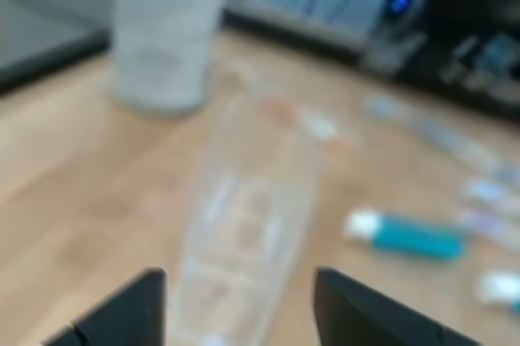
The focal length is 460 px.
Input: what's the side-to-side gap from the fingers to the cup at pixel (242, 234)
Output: right: 2.6 centimeters
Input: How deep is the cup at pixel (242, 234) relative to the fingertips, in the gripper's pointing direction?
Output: 22.6 centimeters
